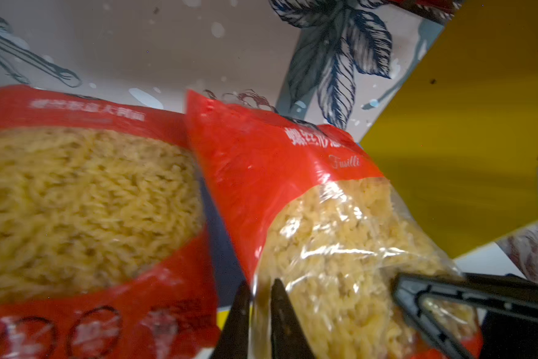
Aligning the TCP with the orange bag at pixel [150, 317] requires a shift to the left.
